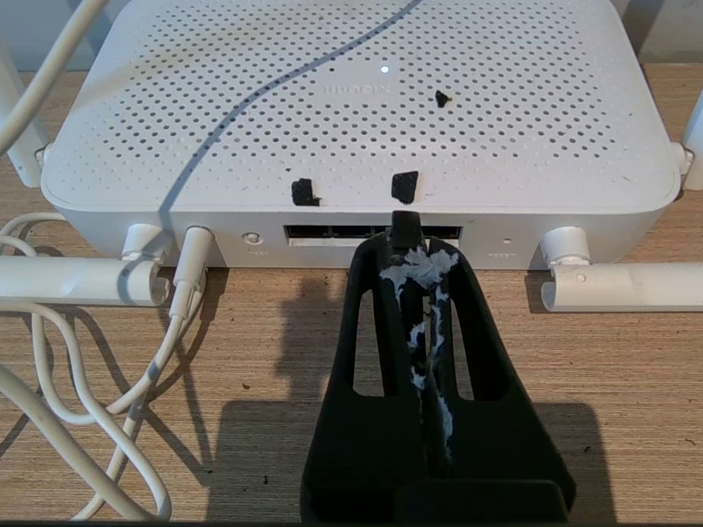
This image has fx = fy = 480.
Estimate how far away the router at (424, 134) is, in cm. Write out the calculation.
Physical size: about 19.3 cm
Edge pixels: (58, 134), (666, 134)
Size in pixels = 666 - 58 = 608 px
Distance from the camera = focal length * physical size / size in pixels = 480 * 19.3 / 608 = 15.2 cm
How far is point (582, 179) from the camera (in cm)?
14.1
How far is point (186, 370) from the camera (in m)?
0.15
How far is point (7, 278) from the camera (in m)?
0.14
